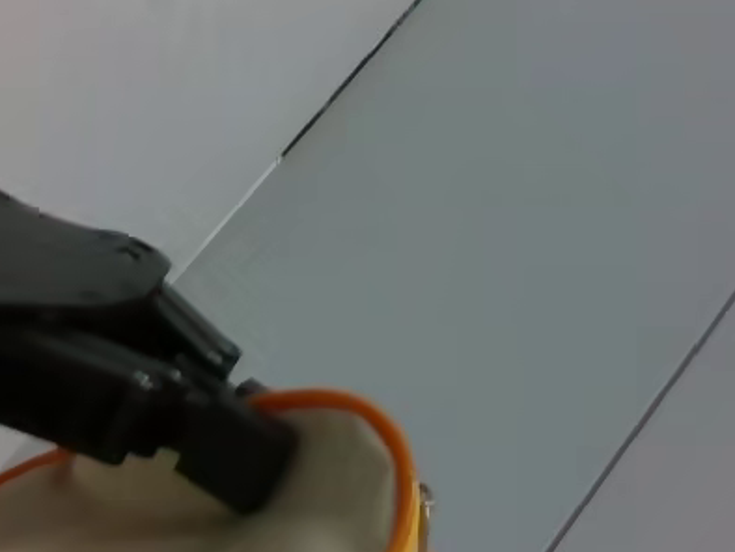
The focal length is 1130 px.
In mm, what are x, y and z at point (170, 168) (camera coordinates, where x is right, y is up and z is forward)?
(-141, 77, 822)

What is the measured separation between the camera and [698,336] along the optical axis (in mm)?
582

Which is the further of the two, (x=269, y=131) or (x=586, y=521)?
(x=269, y=131)

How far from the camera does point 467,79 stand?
0.786 meters

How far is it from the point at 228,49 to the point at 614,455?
1.360 ft

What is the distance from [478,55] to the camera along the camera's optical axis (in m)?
0.792

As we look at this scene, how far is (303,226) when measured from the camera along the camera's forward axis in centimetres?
80.3

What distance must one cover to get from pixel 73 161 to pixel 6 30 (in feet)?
0.321

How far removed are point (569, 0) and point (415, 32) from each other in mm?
125

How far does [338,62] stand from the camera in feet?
2.859

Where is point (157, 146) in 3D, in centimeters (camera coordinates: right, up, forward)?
(-14.8, 9.2, 80.9)

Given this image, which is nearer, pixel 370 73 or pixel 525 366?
pixel 525 366

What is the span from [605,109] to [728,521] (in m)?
0.285

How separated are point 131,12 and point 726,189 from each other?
0.400m

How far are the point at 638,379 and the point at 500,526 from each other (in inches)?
4.19

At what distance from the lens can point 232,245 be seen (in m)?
0.835

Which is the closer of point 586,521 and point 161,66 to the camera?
point 586,521

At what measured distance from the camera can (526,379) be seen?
0.629 m

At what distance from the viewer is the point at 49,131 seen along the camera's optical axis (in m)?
0.756

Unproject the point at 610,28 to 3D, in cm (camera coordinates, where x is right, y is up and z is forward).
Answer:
(15.8, 16.1, 73.4)

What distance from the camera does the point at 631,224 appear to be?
2.117ft
